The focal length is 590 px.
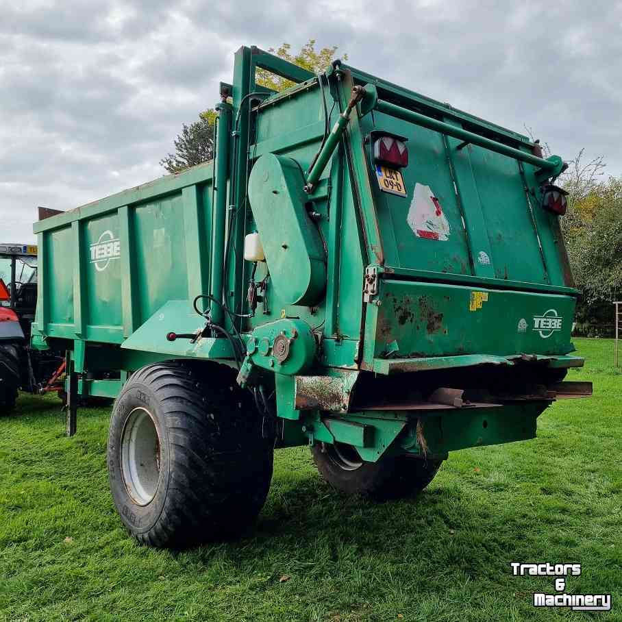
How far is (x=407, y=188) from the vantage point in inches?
131

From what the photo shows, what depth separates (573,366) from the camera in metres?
3.94

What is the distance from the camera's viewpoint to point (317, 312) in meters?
3.26

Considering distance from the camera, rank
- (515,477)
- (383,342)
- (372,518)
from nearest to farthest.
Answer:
(383,342) < (372,518) < (515,477)

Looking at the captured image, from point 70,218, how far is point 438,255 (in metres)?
3.99

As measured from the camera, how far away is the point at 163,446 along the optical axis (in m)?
3.60

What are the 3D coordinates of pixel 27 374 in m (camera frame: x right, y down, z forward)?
(-3.88, 0.87, 8.12)

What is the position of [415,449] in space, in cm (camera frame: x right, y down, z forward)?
(54, 72, 308)

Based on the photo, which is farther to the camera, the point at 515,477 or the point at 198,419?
the point at 515,477

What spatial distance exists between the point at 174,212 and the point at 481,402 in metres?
2.58

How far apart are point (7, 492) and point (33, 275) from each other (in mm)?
5085

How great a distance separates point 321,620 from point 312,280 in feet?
5.65

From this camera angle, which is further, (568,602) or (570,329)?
(570,329)

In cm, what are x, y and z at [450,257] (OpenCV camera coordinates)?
(80, -31, 343)

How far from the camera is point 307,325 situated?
3.22 m

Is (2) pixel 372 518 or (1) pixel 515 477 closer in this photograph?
(2) pixel 372 518

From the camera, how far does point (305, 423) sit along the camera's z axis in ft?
11.2

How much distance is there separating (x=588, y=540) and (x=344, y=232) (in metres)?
2.78

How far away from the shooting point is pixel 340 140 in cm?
313

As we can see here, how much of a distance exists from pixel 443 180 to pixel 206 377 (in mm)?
1915

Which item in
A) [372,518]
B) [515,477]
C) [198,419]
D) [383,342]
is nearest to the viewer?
[383,342]

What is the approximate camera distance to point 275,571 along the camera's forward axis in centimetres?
346

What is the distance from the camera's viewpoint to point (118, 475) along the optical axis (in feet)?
13.5
